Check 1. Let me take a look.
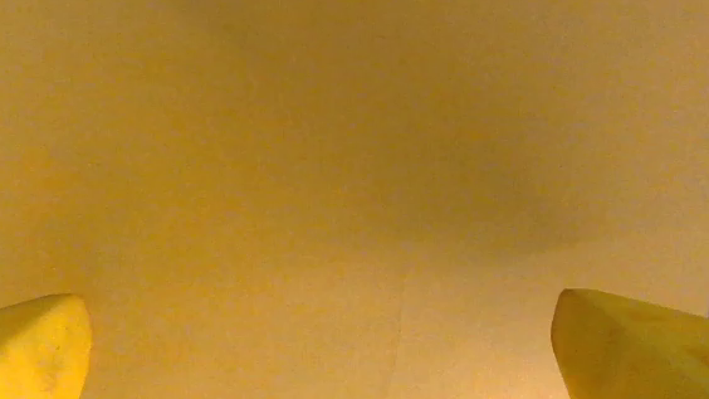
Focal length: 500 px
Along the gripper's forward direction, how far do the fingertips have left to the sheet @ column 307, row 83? 2 centimetres.
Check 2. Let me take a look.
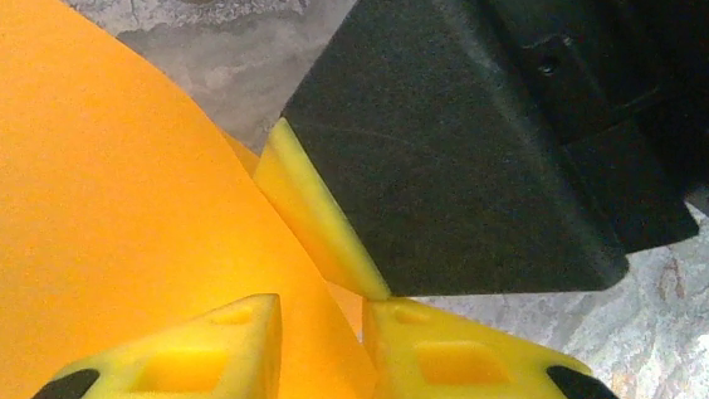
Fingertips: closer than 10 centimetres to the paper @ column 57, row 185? Yes.
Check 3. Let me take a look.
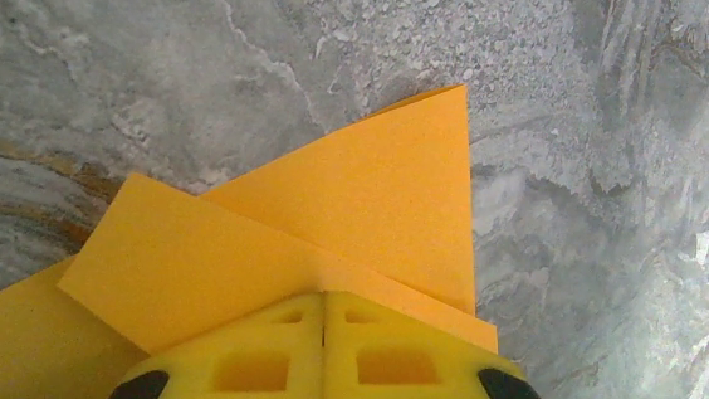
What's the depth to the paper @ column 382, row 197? 9 centimetres.
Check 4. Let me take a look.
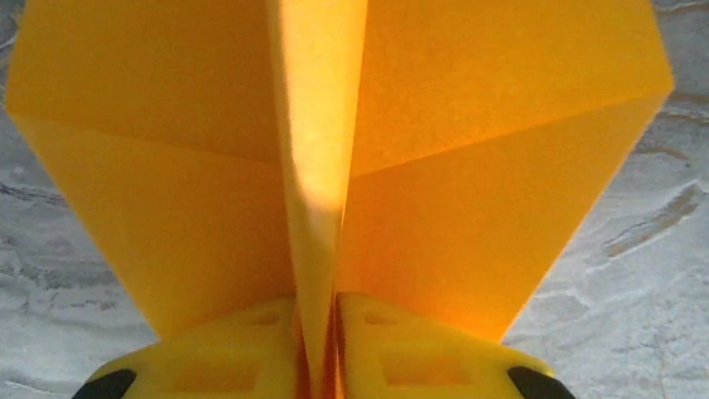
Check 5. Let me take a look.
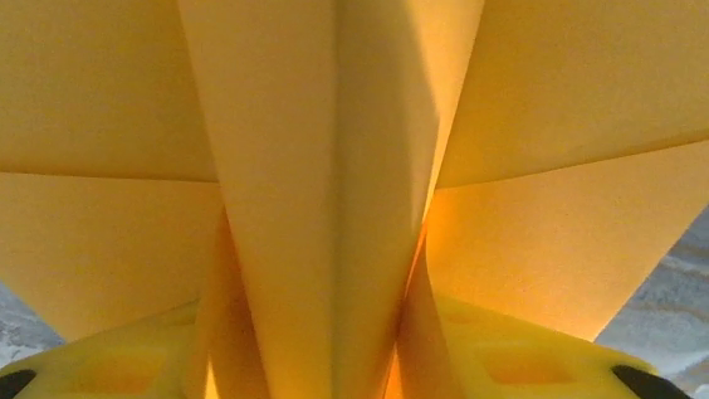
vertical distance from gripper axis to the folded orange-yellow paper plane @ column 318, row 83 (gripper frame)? Up: 5 centimetres.
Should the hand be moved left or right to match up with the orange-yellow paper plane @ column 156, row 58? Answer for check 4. Left.
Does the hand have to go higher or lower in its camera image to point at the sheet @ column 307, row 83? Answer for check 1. Up.
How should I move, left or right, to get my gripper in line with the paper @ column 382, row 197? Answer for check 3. Right.
